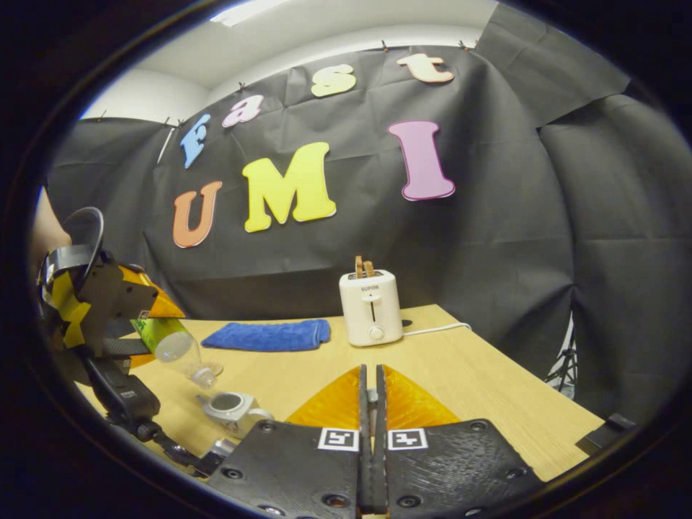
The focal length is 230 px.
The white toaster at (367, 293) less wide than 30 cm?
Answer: yep
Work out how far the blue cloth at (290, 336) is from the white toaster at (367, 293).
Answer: 25.0 cm
